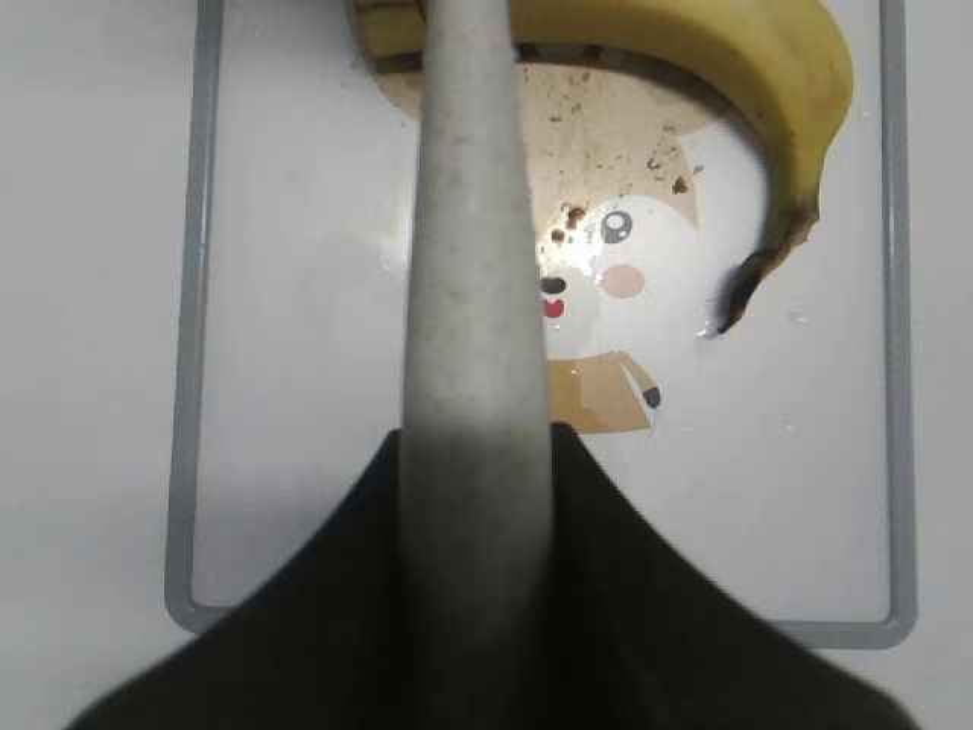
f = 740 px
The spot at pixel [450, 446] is 14.7cm above the work surface.
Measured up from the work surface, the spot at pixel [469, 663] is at 15.2cm.
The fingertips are 11.5cm off the work surface.
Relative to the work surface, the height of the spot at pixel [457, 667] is 15.1cm.
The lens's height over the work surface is 23.7cm.
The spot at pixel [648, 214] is 0.0cm above the work surface.
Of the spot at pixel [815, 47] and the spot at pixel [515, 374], the spot at pixel [515, 374] is higher.
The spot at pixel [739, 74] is 2.0cm above the work surface.
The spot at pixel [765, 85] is 2.4cm above the work surface.
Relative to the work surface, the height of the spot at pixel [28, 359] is 0.0cm.
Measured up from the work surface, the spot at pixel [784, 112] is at 2.2cm.
